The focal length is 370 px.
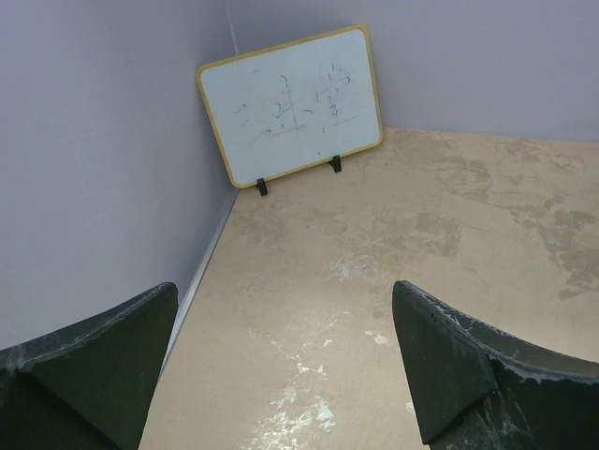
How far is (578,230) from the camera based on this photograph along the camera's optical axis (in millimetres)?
567

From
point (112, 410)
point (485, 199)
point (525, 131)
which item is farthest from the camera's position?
point (525, 131)

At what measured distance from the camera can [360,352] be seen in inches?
19.39

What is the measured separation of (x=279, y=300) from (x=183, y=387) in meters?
0.18

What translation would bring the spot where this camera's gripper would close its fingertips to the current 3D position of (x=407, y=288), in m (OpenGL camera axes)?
(0.046, 0.003, 0.017)

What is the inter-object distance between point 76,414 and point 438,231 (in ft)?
1.90

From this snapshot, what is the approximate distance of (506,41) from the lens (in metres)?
0.58

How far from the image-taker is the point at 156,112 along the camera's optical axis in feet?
1.63

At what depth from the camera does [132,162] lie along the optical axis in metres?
0.47

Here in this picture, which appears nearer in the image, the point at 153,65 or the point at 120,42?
the point at 120,42

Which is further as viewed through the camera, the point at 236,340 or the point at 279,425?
the point at 236,340

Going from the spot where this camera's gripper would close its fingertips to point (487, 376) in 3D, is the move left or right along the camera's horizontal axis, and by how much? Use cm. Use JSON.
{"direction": "right", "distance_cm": 4.5}

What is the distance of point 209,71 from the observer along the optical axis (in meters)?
0.58

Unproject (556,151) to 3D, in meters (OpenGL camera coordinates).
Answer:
(0.467, 0.142, -0.666)

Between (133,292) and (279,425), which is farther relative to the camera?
(133,292)

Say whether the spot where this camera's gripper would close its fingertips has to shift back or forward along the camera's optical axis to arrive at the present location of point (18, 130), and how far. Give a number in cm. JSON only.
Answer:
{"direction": "forward", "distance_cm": 17.5}

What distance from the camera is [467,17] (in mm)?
570

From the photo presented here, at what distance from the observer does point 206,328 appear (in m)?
0.54

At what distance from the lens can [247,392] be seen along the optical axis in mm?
478

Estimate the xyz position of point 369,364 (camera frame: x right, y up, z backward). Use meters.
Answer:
(0.087, -0.181, -0.483)

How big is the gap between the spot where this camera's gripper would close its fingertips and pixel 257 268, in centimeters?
44.5

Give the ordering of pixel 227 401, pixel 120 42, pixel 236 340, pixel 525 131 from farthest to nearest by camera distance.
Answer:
pixel 525 131 → pixel 236 340 → pixel 227 401 → pixel 120 42

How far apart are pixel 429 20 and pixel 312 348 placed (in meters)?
0.55

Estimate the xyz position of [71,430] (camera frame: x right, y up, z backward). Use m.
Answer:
(-0.052, -0.045, -0.081)

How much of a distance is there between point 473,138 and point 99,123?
640 mm

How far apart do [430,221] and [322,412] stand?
341 millimetres

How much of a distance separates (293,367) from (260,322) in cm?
8.2
